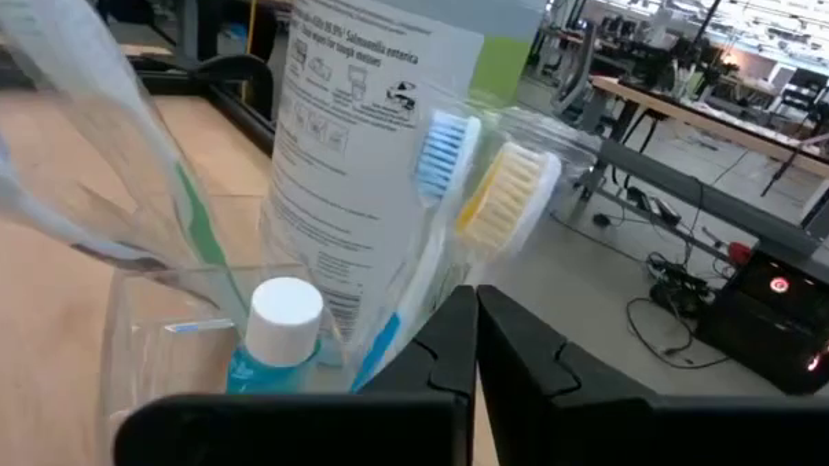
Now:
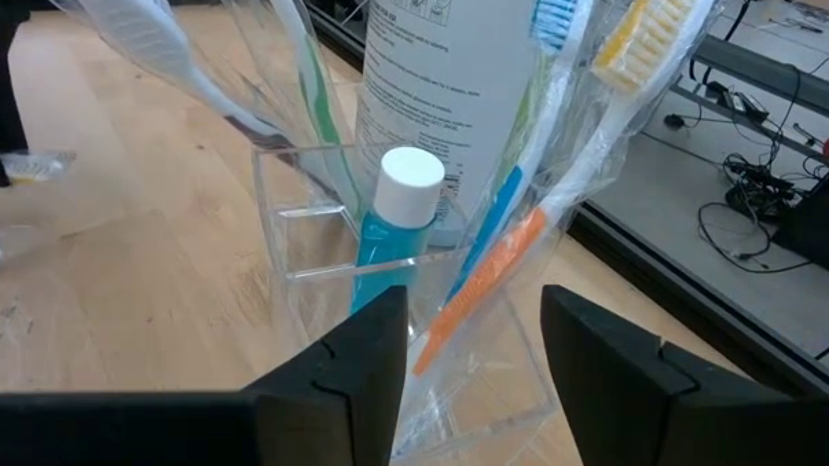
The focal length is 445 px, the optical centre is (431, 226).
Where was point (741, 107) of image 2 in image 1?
[657, 211]
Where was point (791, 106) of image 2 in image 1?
[698, 212]
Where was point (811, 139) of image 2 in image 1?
[718, 242]
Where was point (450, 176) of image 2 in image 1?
[350, 297]
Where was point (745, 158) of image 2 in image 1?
[665, 257]
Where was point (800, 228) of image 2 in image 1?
[717, 325]
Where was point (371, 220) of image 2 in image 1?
[241, 358]
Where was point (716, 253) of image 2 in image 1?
[645, 348]
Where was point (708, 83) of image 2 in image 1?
[628, 187]
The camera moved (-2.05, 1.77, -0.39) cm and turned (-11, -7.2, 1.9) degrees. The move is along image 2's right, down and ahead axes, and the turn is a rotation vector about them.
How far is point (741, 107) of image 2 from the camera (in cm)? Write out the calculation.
Match in image 1: (657, 211)
Lens distortion: small
Corrected for the turn = (657, 211) rotated by (11, 7.2, -1.9) degrees = (738, 110)
Disparity in x = 738 - 741 = -3 px, too small to triangulate
Depth by eye: about 222.3 cm
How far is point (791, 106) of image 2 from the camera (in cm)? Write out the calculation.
Match in image 1: (698, 212)
Lens distortion: small
Corrected for the turn = (698, 212) rotated by (11, 7.2, -1.9) degrees = (788, 108)
Disparity in x = 788 - 791 = -3 px, too small to triangulate
Depth by eye: about 211.7 cm
